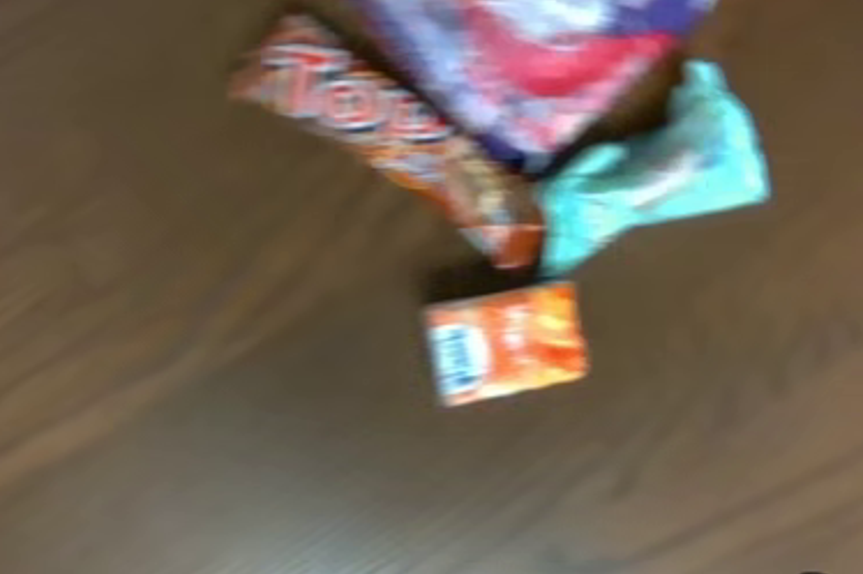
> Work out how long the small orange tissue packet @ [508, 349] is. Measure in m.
around 0.077 m
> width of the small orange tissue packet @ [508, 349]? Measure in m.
Probably around 0.048 m.
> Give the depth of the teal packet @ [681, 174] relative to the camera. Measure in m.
About 0.362 m.
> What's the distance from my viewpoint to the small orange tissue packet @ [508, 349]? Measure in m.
Maybe 0.376 m.
